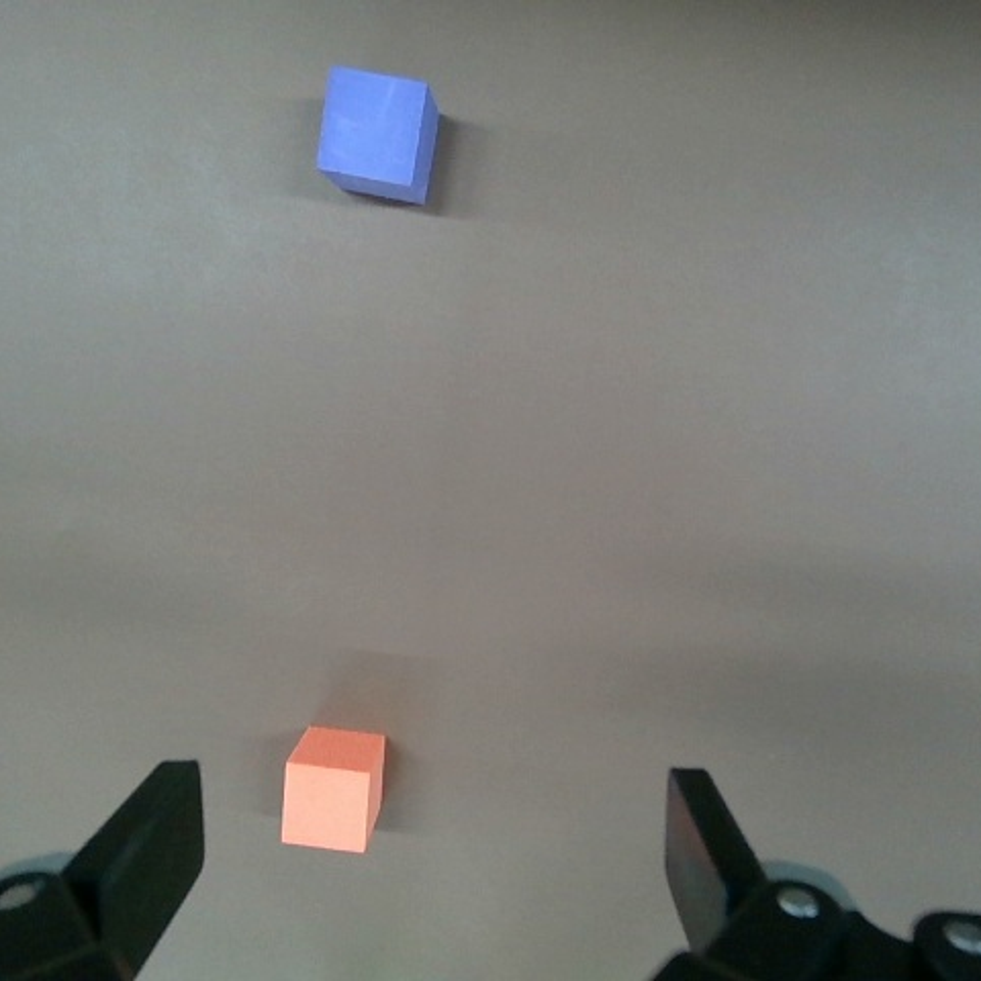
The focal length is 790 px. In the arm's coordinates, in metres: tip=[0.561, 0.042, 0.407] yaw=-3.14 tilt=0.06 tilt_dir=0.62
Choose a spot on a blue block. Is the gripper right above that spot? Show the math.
Blue block: at (381, 117)
Going straight down, the gripper lands at: (502, 489)
Error right in the picture ≈ -0.070 m
Error up in the picture ≈ 0.235 m
Picture right, in the arm's axes = (cos(yaw), sin(yaw)) = (cos(-3.14), sin(-3.14)) = (-1.000, -0.002)
Picture up, in the arm's axes = (-sin(yaw), cos(yaw)) = (0.002, -1.000)
Move = error right × picture right + error up × picture up = -0.070 × (-1.000, -0.002) + 0.235 × (0.002, -1.000) = (0.070, -0.235) m
Goal = tip + move = (0.561, 0.042) + (0.070, -0.235) = (0.631, -0.193) m
Distance to move = √(0.070² + (-0.235)²) = 0.245 m
Lined up (within 0.02 m)? 0.245 ≥ 0.02, so no
